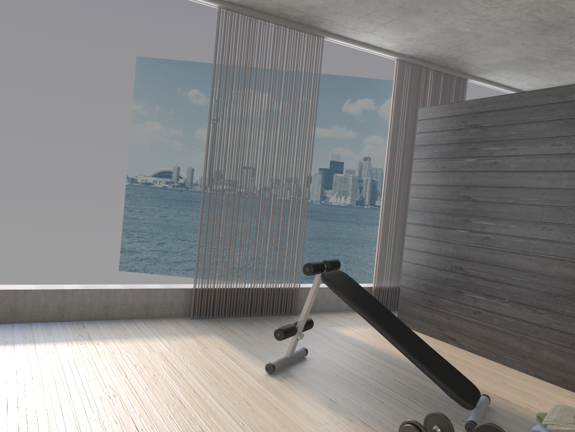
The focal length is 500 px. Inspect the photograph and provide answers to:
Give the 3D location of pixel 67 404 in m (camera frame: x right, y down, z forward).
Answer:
(-1.11, 0.95, 2.52)

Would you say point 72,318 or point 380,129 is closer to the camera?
point 72,318

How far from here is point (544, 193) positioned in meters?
3.70

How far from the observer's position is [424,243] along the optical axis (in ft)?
15.5

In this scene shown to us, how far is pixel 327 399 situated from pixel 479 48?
3699 mm

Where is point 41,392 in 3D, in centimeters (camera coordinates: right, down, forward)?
(-129, 93, 262)

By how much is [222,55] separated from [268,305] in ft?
7.61

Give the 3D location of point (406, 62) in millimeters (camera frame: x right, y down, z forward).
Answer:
(1291, -1662, 5389)

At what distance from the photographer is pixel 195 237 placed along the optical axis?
34259 mm

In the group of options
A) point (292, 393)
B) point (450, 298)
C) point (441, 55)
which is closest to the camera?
point (292, 393)

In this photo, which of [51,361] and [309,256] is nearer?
[51,361]

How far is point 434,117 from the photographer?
4704 mm

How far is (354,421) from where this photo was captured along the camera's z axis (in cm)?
264

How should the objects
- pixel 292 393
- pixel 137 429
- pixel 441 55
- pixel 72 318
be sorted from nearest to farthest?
pixel 137 429 → pixel 292 393 → pixel 72 318 → pixel 441 55

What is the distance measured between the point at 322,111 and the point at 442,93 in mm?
28819

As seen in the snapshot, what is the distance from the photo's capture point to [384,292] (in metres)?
5.46

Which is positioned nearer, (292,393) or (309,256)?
(292,393)

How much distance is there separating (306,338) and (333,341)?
22 centimetres

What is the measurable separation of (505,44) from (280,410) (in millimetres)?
3906

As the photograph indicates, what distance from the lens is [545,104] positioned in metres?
3.74

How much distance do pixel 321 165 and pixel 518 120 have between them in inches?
1190

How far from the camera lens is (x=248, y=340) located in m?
3.91

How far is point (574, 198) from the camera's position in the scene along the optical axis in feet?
11.5
